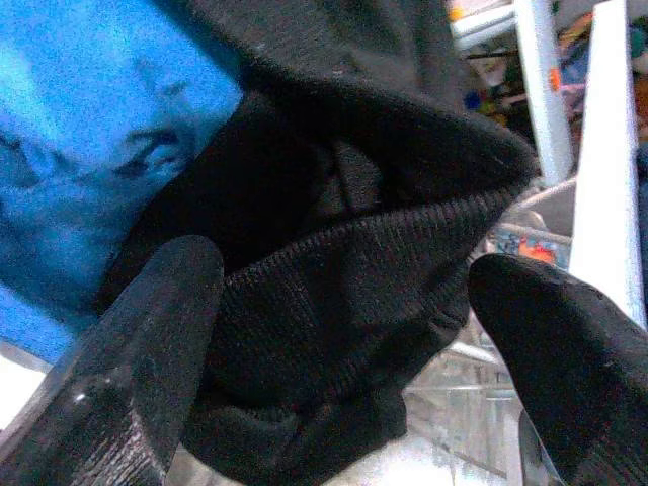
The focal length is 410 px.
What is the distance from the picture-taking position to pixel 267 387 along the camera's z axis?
123 millimetres

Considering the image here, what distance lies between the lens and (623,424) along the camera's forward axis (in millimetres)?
60

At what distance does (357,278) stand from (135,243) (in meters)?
0.07

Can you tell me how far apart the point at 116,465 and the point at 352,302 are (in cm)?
6.6

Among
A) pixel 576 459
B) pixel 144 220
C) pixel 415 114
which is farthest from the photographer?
pixel 144 220

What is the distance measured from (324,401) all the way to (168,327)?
79 mm

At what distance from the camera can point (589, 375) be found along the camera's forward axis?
65mm

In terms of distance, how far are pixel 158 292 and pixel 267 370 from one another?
0.06m

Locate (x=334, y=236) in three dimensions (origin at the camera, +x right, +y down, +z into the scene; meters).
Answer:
(0.002, -0.002, 0.102)

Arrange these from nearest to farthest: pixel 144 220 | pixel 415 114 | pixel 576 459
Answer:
pixel 576 459 < pixel 415 114 < pixel 144 220

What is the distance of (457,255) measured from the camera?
10.4cm

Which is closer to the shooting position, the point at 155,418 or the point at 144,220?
the point at 155,418

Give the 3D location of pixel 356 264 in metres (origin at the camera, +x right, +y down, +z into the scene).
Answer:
(0.007, 0.005, 0.106)

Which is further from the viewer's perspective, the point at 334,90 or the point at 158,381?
the point at 334,90

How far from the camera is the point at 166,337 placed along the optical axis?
0.07 m

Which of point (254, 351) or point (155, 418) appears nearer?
point (155, 418)

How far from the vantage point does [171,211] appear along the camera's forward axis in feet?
0.39

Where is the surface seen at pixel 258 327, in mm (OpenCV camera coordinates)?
(-18, 21, 108)

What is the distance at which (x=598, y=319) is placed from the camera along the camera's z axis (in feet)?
0.22

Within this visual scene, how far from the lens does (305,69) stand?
93 mm

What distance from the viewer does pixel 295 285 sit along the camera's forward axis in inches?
4.09

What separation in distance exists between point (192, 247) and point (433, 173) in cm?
5.9

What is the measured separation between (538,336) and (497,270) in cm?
2.1
